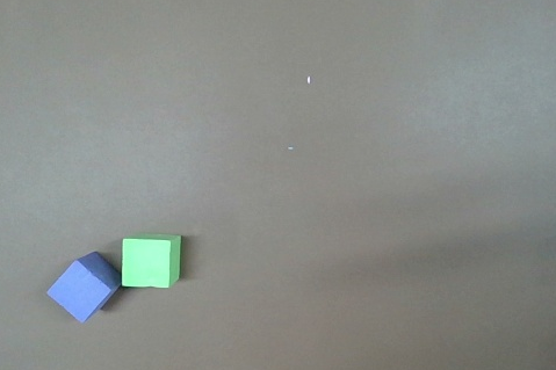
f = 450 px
> Is the blue-purple cube at (91, 278) narrow enough for a parallel gripper with a 7 in stroke?
A) Yes
B) No
A)
> What camera-frame translation would place the green cube at (150, 265) exactly where the blue-purple cube at (91, 278) is (left/right, up/down, forward/back)?
A) right by 3.0 in, down by 0.7 in, forward by 0.1 in
B) left by 3.0 in, down by 0.7 in, forward by 0.1 in
B)
